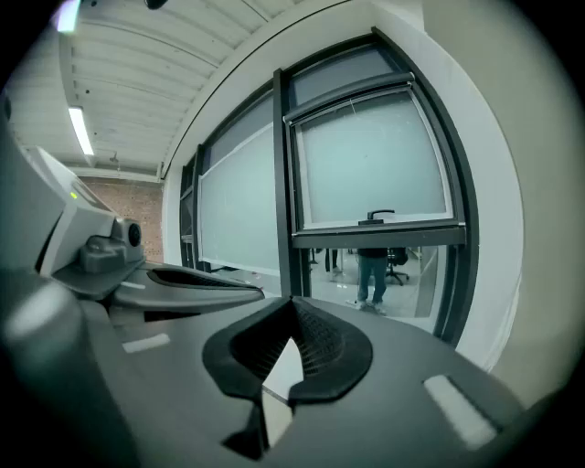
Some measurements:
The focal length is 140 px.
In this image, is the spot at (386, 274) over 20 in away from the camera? Yes.
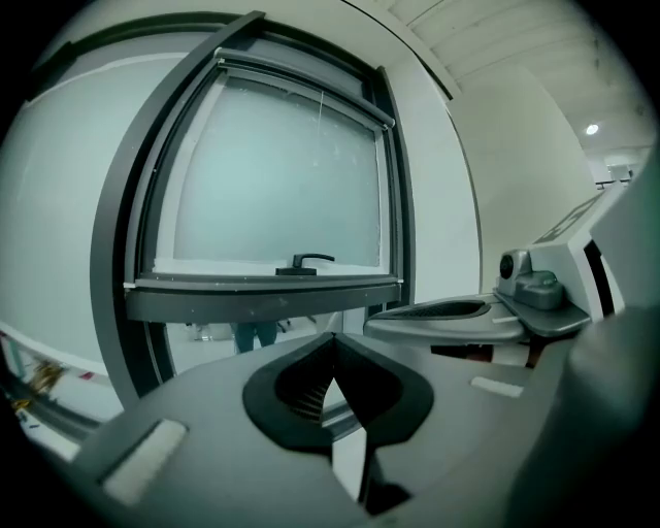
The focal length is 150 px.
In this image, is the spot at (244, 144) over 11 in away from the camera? Yes.
